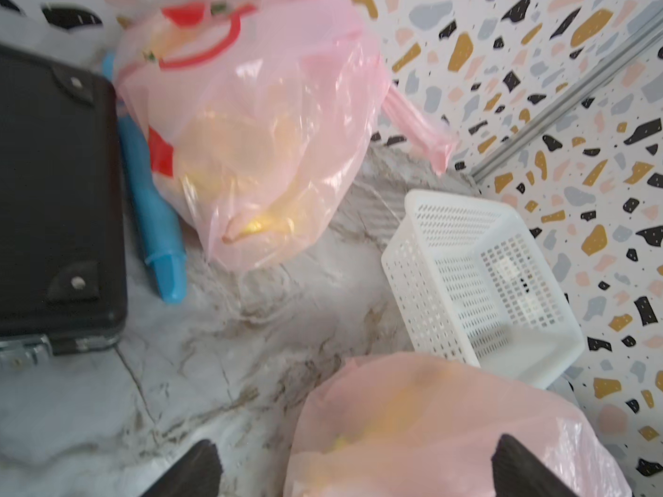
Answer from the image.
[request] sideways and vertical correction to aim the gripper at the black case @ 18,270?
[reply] 19.1 centimeters left, then 0.9 centimeters up
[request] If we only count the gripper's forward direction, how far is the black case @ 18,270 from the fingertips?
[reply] about 9.8 centimeters
